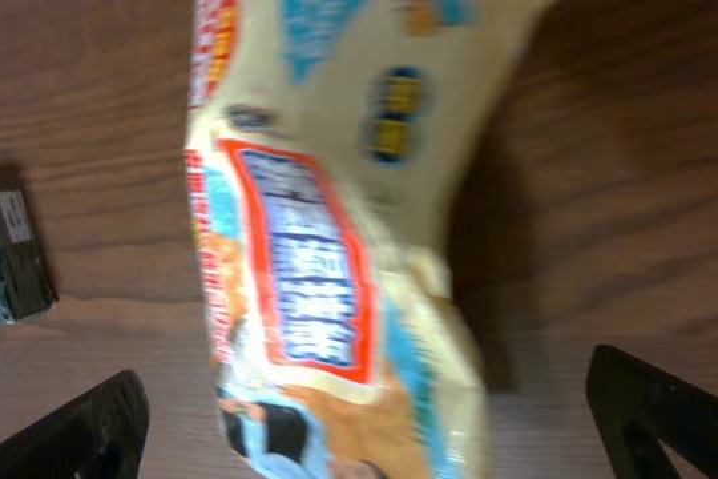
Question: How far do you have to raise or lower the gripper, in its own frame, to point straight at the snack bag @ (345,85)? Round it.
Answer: Up 6 cm.

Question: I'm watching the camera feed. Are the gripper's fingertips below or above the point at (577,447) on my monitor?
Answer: Above.

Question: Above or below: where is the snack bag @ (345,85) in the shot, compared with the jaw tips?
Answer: Above.

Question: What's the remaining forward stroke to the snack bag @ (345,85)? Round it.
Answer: Around 4 cm.

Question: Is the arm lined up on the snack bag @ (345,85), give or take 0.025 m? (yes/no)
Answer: No.

